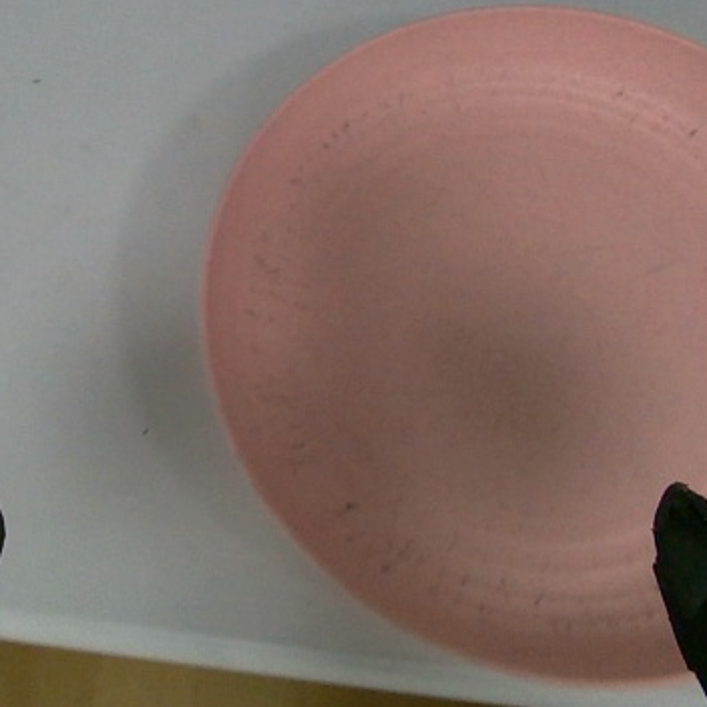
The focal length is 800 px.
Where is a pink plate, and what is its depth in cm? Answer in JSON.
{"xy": [551, 340], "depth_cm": 27.0}
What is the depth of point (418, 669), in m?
0.238
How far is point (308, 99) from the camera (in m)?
0.279
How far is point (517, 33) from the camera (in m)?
0.288
